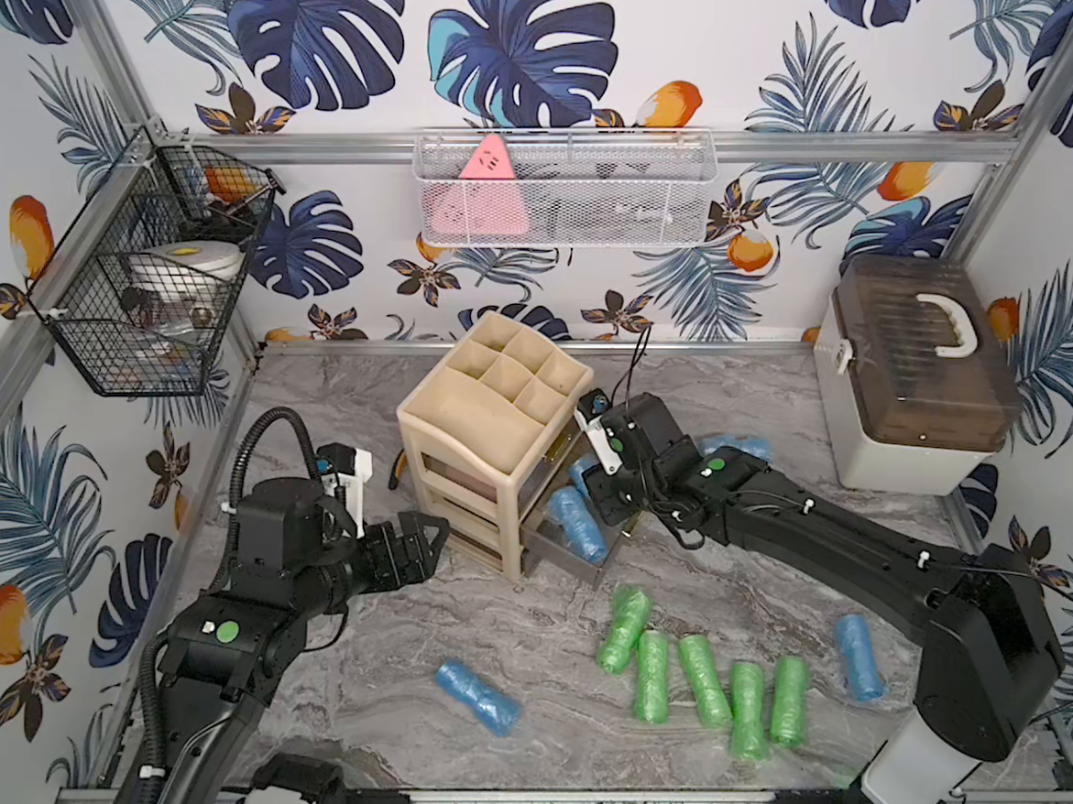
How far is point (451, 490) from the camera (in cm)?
85.7
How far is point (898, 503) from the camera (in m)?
1.04
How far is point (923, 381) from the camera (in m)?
0.98
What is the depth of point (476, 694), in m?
0.83
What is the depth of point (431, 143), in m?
0.94
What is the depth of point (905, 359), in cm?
100.2
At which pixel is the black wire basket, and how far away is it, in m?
(139, 299), 0.958 m
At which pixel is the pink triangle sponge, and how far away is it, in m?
(483, 202), 0.900 m
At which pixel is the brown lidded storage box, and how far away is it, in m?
(915, 363), 1.006 m
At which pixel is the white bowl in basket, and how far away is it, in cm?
(190, 271), 80.9 cm
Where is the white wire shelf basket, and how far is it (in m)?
(582, 188), 1.052 m
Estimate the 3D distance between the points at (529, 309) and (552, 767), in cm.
74.8
